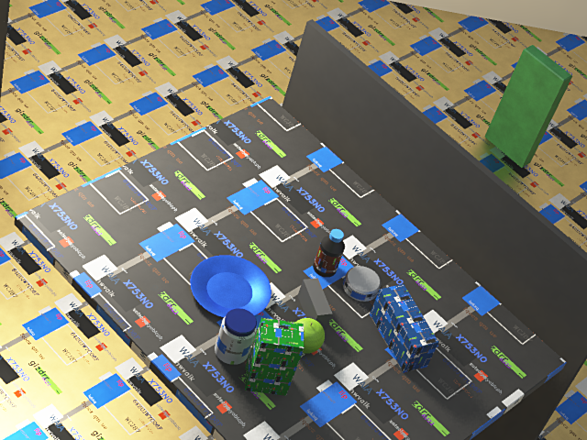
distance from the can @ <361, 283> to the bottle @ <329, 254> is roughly 0.10 meters
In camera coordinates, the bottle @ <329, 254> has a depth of 3.20 meters.
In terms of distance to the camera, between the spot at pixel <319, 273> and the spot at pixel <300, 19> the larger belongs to the spot at pixel <300, 19>.
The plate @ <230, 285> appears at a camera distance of 3.17 meters.
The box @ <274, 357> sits 2.89 meters from the camera.
